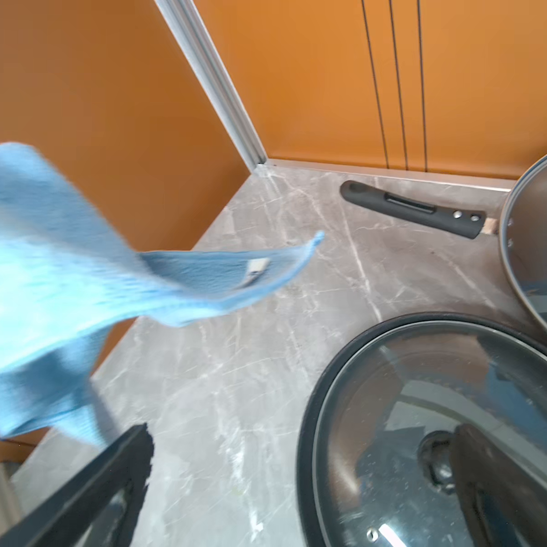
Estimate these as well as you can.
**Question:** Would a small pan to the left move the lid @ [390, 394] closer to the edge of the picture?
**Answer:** yes

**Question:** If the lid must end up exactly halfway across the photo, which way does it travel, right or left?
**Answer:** left

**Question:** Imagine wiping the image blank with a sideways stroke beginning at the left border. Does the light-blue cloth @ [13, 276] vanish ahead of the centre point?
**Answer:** yes

